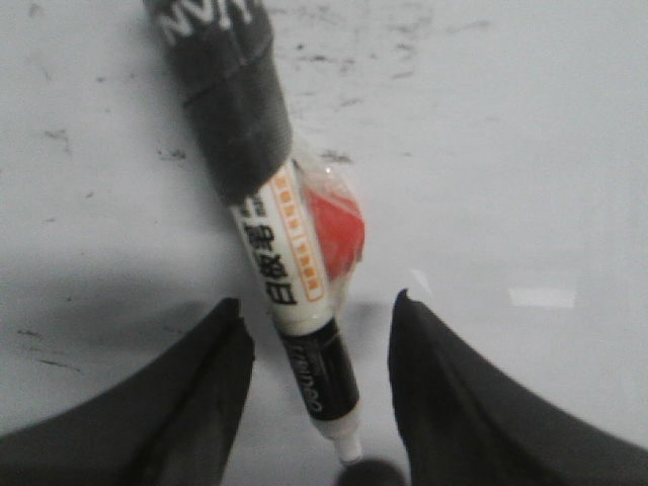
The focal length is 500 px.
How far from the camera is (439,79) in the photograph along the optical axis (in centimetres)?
11.3

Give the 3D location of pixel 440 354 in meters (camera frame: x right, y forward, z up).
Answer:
(0.022, 0.094, -0.025)

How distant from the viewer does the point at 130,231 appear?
135mm

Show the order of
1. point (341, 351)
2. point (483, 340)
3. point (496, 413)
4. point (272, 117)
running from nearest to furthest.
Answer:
1. point (496, 413)
2. point (272, 117)
3. point (341, 351)
4. point (483, 340)

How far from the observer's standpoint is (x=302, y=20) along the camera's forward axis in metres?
0.109

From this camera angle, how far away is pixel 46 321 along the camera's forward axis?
5.93 inches

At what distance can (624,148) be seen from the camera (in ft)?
0.387

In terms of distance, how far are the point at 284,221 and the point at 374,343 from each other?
0.209ft

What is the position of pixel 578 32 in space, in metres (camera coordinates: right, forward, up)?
(0.054, 0.107, 0.040)

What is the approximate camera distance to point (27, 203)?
133 mm

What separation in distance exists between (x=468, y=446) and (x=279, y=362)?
0.280 ft

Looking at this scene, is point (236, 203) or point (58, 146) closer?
point (236, 203)

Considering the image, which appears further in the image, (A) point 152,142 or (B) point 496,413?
(A) point 152,142

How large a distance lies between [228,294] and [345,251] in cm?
4.3

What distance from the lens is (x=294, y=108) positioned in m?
0.118

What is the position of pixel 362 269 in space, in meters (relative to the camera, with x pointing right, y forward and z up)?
(0.010, 0.136, -0.014)

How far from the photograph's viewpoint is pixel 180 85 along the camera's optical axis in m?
0.091

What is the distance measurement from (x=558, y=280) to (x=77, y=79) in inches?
5.21

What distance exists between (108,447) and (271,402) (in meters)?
0.107

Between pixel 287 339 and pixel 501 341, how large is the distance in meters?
0.069

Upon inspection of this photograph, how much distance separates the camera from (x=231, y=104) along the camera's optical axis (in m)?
0.091

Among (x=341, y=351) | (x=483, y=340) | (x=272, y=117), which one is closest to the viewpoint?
(x=272, y=117)
